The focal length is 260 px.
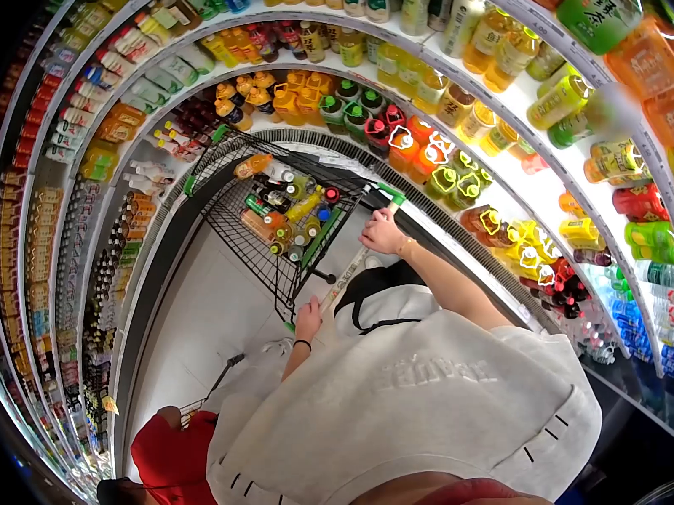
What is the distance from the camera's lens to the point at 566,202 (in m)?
0.61

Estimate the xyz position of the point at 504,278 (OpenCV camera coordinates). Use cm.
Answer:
(81.6, 13.1, 108.0)

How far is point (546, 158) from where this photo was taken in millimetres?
425

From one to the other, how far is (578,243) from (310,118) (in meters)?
1.25

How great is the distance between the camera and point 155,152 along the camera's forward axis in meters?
1.33

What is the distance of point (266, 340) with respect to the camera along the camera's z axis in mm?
1795

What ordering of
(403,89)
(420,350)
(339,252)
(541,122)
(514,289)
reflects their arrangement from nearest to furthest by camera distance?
1. (420,350)
2. (541,122)
3. (403,89)
4. (514,289)
5. (339,252)

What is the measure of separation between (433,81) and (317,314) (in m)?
0.74

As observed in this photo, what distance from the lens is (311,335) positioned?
710 millimetres

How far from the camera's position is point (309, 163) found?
3.342 feet

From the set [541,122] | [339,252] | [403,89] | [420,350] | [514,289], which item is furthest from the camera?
[339,252]

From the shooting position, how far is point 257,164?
110.7 cm

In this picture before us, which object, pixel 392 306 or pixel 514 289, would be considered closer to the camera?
pixel 392 306

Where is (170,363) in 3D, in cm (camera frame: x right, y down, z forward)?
(-164.8, 106.7, 198.1)

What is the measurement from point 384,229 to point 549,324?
1.19 m

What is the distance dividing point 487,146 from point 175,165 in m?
1.66

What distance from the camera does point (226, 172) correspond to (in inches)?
54.19

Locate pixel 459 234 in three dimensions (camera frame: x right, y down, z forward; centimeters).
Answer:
(56.8, -8.6, 111.0)

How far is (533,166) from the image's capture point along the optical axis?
24.54 inches

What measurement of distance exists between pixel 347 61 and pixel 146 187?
1.27 metres

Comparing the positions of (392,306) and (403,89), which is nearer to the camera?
(392,306)

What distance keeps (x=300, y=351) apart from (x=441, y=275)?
1.296 ft
